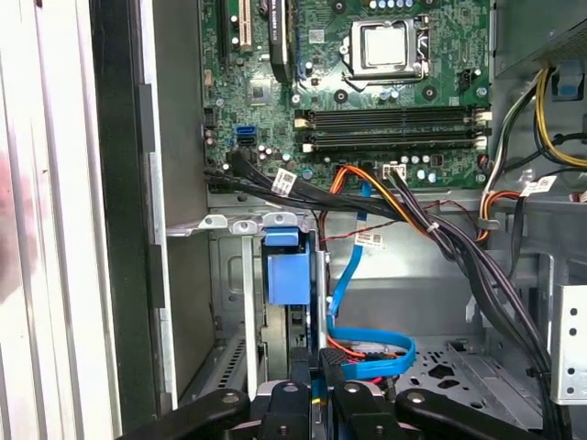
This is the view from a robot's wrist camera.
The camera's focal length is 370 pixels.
distance from camera to the spot at pixel (292, 258): 187 millimeters
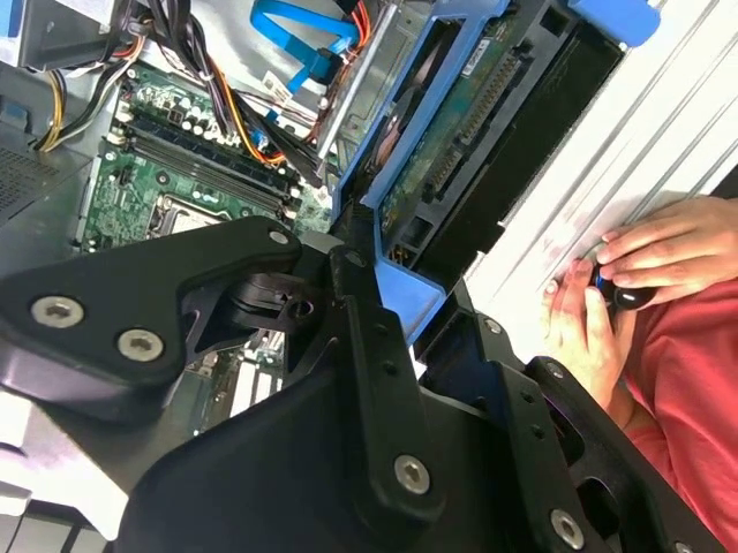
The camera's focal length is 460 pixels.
distance from camera to the spot at pixel (645, 513): 84 millimeters
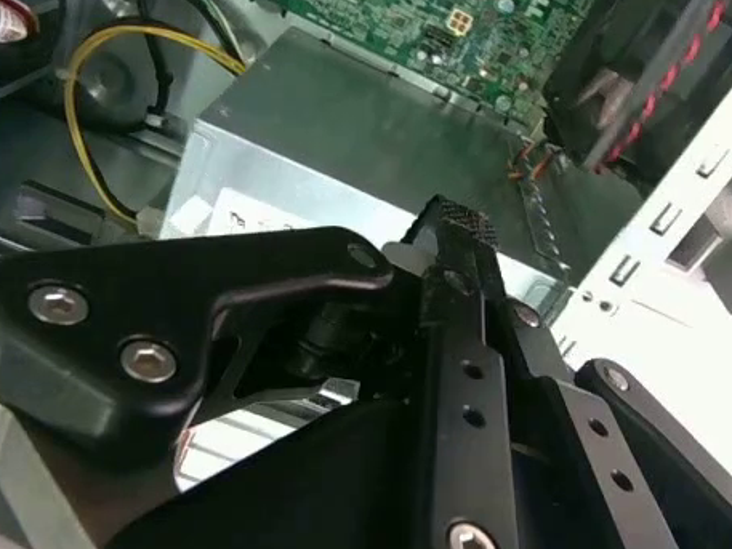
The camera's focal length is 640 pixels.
distance from camera to the spot at pixel (260, 10): 335 millimeters
